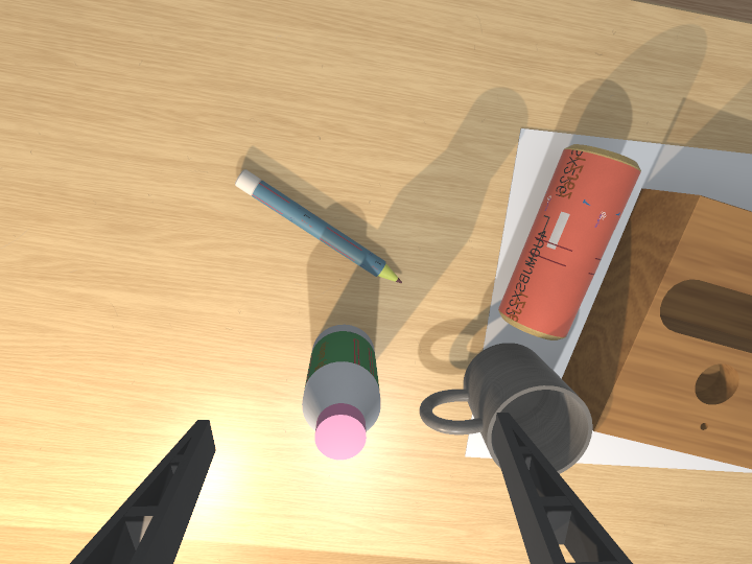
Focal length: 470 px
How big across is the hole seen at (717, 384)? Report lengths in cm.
about 3.3 centimetres
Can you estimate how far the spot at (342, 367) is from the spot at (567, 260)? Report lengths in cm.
about 16.9 centimetres
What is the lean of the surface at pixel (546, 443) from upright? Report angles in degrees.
about 1 degree
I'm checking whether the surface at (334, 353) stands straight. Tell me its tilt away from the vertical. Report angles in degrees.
about 0 degrees
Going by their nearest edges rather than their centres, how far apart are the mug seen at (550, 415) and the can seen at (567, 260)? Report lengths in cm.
about 2.2 centimetres
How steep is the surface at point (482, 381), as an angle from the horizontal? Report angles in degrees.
about 89 degrees
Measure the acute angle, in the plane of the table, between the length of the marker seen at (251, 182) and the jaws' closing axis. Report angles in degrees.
about 36 degrees
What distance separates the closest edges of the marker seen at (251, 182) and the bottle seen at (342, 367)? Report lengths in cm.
about 4.6 centimetres
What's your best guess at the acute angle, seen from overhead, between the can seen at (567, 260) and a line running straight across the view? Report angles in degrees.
about 72 degrees
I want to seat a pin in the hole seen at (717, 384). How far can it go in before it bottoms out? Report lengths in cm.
about 1.9 centimetres
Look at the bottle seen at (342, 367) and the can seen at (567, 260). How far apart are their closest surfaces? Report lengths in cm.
about 10.1 centimetres
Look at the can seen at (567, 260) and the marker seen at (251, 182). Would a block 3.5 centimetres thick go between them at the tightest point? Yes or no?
yes
